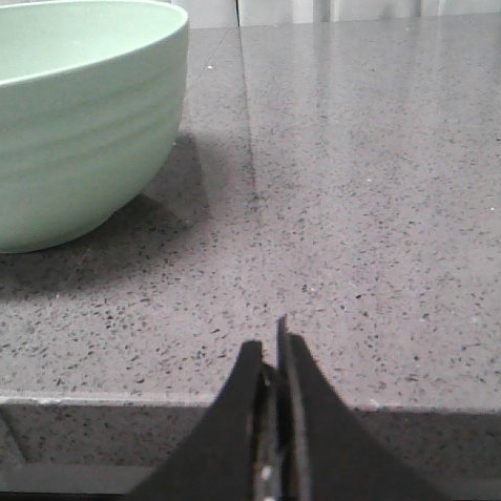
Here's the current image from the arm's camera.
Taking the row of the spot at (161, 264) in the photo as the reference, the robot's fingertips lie below it.
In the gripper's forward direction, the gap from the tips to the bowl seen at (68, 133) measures 10.3 cm.
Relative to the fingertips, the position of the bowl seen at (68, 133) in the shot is higher.
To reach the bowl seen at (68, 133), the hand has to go left.
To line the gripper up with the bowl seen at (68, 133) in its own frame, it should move 7.9 cm left and 3.8 cm up.
